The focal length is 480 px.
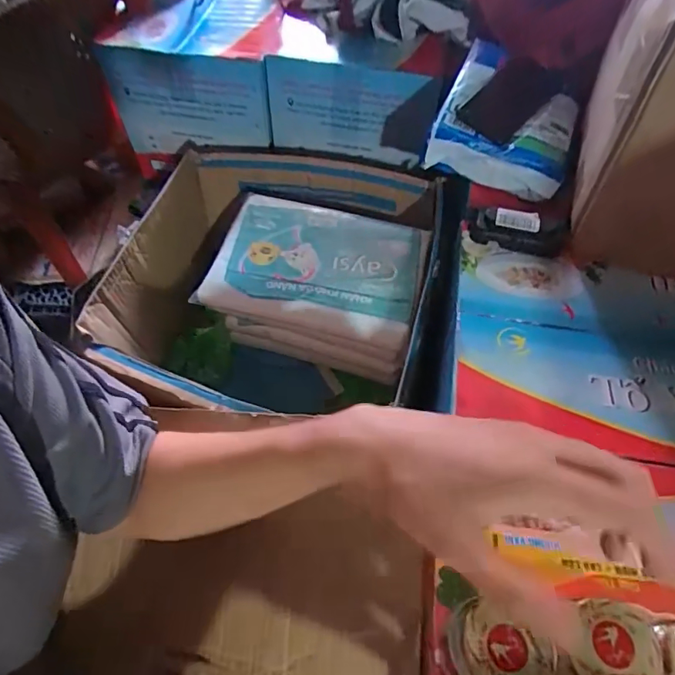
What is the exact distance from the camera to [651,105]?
1.413ft

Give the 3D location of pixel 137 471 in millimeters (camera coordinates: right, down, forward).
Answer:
(-158, 106, 379)

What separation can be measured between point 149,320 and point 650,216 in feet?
2.419

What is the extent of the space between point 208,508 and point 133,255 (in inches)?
16.54

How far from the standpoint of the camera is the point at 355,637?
36.1cm

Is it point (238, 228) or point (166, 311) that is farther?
point (166, 311)

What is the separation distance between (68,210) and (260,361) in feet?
2.458

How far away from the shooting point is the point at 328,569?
15.01 inches

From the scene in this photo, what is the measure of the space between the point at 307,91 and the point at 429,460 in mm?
695

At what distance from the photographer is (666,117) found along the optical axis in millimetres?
437

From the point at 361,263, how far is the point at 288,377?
0.306 m

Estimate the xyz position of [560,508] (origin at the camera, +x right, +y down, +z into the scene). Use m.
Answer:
(0.109, 0.084, 0.235)

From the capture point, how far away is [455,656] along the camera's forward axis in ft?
0.878

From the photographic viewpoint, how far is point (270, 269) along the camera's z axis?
2.215 feet

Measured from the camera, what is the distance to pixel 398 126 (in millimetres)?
811

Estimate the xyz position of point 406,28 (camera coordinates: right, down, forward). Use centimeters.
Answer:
(10.8, -48.3, 75.0)

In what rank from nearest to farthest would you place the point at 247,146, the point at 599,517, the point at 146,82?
the point at 599,517 < the point at 146,82 < the point at 247,146

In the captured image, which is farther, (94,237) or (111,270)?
(94,237)

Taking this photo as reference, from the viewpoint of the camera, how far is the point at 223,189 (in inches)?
31.68

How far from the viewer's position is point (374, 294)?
25.83 inches

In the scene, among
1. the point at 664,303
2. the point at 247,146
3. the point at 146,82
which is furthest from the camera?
the point at 247,146

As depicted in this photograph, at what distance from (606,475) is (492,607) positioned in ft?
0.316

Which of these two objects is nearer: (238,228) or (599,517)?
(599,517)
